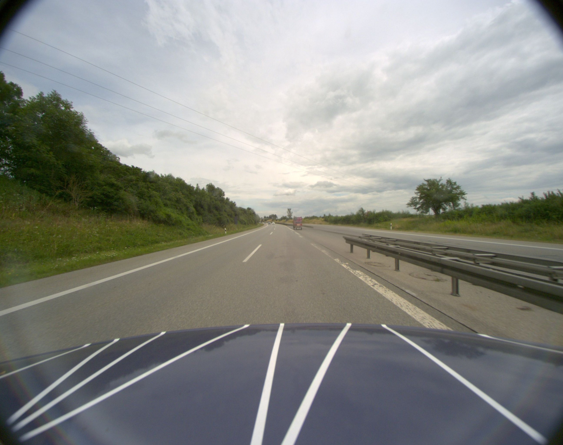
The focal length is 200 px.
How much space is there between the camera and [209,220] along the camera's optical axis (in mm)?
37052

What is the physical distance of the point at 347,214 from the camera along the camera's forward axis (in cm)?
6469

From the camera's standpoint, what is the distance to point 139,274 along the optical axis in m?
6.89

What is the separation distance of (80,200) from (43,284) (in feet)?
43.3

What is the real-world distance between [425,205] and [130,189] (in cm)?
4044

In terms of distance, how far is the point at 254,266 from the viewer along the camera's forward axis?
749cm

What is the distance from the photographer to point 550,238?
1466 centimetres

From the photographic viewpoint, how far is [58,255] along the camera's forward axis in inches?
404

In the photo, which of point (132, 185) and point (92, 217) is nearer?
point (92, 217)

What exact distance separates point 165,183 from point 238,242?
1806 cm

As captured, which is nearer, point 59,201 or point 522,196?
point 59,201

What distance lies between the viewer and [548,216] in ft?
54.7

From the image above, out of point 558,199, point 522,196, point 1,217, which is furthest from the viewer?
point 522,196

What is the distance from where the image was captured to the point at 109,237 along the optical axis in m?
14.6

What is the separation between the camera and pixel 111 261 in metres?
9.12

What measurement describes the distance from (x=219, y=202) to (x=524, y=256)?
45573 millimetres

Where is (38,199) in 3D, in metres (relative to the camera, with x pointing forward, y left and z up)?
(12.95, 15.98, 1.67)

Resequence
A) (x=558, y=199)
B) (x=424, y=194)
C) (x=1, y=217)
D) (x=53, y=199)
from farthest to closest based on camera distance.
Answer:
(x=424, y=194) → (x=558, y=199) → (x=53, y=199) → (x=1, y=217)

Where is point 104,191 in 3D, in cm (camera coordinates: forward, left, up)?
(1657, 1491, 280)

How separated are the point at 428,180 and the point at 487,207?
899 cm

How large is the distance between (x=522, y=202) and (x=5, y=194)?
40.2 metres

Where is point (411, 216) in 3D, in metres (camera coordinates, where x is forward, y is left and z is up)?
(39.39, -25.74, 1.58)

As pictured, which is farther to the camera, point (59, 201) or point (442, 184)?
point (442, 184)
